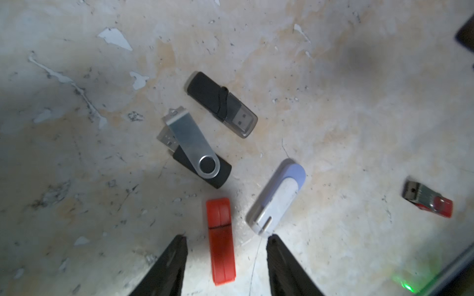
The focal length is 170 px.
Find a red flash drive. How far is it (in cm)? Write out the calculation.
Position in the image: (221, 242)
Edge pixels: (209, 242), (232, 240)
Size in the image = √((232 - 209)² + (242 - 240)²) = 23 px
Physical size ≈ 1.6 cm
Distance from the camera = focal length · physical size / size in the image = 170 · 1.6 / 23 = 11.8 cm
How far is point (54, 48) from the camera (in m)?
0.104
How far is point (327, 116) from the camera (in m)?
0.148
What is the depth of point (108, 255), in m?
0.107
